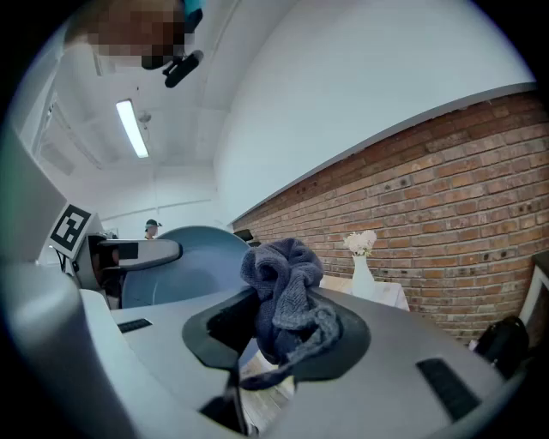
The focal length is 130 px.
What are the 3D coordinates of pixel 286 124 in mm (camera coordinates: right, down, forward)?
(87, -729, 861)

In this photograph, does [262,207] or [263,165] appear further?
[262,207]

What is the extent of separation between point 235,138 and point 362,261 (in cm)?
212.5

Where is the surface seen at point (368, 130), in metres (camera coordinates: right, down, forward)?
(0.438, -0.420, 0.460)

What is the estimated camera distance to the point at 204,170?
3.272 metres

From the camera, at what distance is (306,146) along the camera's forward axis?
772 mm

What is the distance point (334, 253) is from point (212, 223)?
10.254 ft

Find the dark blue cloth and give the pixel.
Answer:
(286, 286)

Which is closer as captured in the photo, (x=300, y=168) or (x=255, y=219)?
(x=300, y=168)

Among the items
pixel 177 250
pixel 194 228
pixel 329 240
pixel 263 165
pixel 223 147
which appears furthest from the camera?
pixel 223 147

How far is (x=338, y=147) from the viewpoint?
60.9cm

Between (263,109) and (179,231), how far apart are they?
1.409 meters

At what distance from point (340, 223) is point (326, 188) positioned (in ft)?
0.882

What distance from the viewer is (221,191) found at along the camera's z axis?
2.885 m

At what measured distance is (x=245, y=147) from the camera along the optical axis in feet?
4.897

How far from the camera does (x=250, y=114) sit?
1277 mm

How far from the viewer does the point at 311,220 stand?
3.446ft

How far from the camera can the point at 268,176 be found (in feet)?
3.964
